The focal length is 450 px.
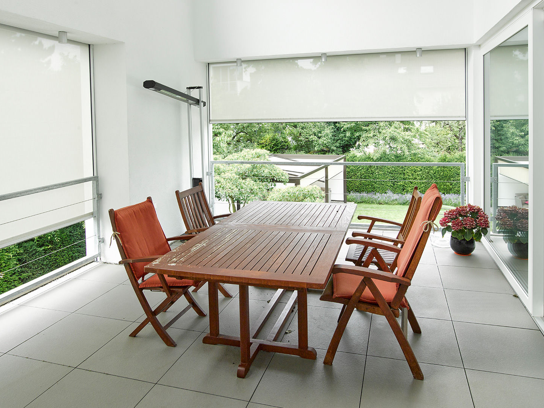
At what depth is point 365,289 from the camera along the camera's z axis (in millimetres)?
2764

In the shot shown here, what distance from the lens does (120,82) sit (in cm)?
478

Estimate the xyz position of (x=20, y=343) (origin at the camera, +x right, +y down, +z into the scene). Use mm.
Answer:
(-1700, 943, 3084)

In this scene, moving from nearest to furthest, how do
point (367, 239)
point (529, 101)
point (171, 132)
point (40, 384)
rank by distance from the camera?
1. point (40, 384)
2. point (529, 101)
3. point (367, 239)
4. point (171, 132)

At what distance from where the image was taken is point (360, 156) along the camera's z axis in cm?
1363

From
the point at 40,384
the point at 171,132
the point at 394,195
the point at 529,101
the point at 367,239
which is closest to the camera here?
the point at 40,384

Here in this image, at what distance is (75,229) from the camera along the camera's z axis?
24.4 feet

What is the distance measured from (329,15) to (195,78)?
206 cm

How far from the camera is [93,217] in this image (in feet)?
16.2

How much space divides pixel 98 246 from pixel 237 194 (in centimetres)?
314

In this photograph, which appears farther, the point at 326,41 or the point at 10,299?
the point at 326,41

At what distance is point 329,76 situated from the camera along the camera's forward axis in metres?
6.39

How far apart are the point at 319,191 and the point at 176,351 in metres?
5.21

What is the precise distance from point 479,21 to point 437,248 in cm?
264

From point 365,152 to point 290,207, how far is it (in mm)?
9591

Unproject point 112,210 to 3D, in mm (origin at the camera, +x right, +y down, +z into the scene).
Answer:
(-1013, 40, 2896)

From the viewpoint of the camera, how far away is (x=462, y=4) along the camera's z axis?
18.0 feet

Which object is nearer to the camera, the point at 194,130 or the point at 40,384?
the point at 40,384

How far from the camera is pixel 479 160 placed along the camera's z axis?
5539 millimetres

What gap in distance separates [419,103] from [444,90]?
0.36m

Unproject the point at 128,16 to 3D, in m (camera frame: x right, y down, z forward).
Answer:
(-1.52, -1.98, 4.81)

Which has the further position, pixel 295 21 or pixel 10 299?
pixel 295 21

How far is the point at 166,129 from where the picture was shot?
18.7ft
